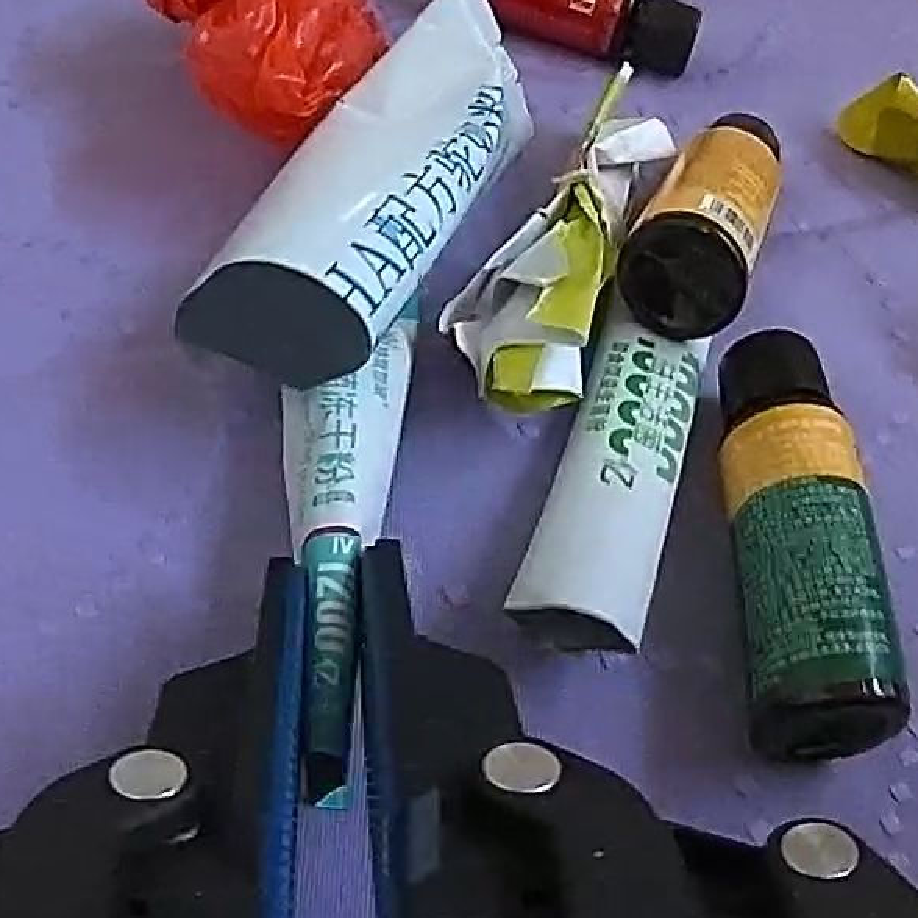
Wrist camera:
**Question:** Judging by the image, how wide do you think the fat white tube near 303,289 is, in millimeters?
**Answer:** 28 millimeters.

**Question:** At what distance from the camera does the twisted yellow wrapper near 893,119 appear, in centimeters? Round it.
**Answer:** 21 centimeters.

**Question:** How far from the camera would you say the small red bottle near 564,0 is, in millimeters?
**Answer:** 231 millimeters.

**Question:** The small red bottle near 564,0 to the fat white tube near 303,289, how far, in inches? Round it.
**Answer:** 6 inches.

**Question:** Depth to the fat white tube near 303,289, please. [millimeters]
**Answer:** 134 millimeters.

